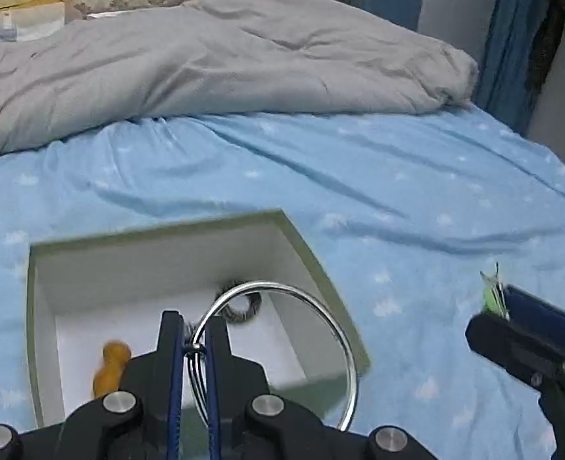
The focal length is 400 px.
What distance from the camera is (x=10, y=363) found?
0.311m

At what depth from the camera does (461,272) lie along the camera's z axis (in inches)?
21.58

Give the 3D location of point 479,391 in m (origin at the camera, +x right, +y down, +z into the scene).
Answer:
(0.238, 0.181, 0.400)

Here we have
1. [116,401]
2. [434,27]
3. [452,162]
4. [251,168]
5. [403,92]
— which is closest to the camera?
[116,401]

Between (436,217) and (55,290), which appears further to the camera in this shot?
(436,217)

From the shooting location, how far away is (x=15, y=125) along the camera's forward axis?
53.4cm

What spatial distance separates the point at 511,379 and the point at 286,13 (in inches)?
44.86

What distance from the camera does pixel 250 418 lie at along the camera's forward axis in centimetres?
7.6

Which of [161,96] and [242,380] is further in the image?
[161,96]

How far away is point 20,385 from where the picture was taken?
0.299 metres

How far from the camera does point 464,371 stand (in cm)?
42.1

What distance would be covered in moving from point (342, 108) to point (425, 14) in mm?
1356

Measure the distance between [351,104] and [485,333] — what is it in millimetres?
785

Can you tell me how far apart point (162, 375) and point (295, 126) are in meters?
0.717

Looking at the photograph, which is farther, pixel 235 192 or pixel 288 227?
pixel 235 192

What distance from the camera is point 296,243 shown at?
1.241 ft

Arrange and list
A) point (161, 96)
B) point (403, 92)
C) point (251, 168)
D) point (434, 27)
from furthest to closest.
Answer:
point (434, 27) → point (403, 92) → point (161, 96) → point (251, 168)

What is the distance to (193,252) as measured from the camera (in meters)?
0.382

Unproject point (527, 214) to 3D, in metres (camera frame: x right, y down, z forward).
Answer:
(0.500, -0.026, 0.701)

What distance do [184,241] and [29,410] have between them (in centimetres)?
21.9

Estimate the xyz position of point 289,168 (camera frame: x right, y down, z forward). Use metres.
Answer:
(0.012, -0.099, 0.649)

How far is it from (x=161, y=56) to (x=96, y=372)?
23.03 inches

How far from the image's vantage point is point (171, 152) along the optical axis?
62.1 cm
